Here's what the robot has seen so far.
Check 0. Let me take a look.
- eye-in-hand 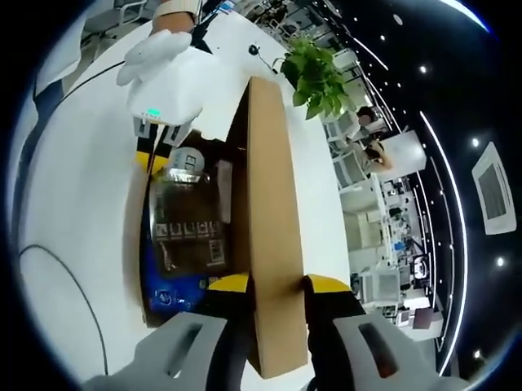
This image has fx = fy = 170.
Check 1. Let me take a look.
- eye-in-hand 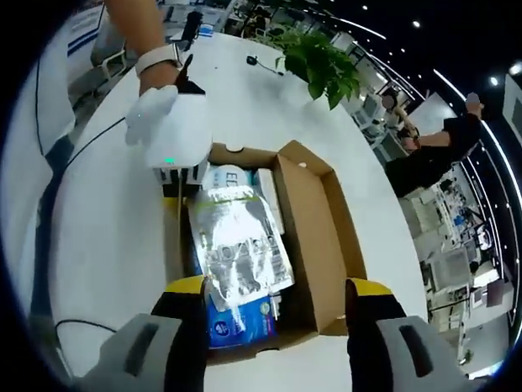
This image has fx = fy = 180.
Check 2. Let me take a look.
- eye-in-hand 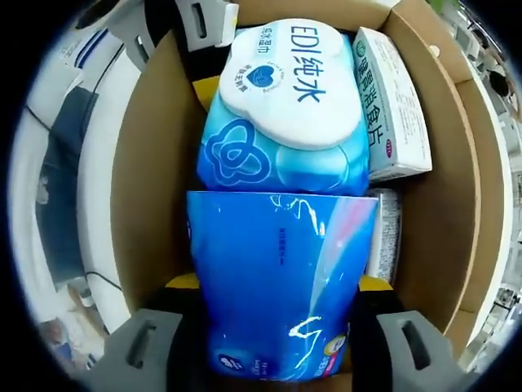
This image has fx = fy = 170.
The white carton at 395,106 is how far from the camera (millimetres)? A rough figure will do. 63 mm.
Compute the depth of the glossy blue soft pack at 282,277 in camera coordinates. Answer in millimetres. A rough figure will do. 69 mm.
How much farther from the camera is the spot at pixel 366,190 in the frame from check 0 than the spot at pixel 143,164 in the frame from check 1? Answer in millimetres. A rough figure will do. 2149 mm.
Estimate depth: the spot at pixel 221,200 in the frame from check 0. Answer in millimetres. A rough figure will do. 278 mm.
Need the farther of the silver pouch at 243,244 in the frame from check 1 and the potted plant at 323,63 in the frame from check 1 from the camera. The potted plant.
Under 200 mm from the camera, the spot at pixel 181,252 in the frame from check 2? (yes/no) Yes.
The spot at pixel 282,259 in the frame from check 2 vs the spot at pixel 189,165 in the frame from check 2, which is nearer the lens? The spot at pixel 282,259 in the frame from check 2.
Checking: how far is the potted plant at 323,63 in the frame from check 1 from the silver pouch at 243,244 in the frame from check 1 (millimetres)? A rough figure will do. 576 mm.
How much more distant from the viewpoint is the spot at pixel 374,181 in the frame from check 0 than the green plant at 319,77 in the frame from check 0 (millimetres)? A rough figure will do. 1888 mm.
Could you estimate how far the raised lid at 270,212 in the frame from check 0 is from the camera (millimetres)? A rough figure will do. 109 mm.
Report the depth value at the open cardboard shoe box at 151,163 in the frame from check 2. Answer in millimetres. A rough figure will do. 68 mm.
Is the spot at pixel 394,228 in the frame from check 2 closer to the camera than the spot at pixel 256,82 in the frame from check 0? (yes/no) Yes.
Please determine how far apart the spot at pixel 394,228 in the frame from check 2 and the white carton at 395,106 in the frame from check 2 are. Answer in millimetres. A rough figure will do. 76 mm.
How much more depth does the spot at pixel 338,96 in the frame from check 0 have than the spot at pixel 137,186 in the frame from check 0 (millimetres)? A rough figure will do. 258 mm.
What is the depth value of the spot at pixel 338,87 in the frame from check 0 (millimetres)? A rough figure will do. 474 mm.
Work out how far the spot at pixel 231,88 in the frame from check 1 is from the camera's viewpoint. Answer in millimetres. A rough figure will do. 522 mm.
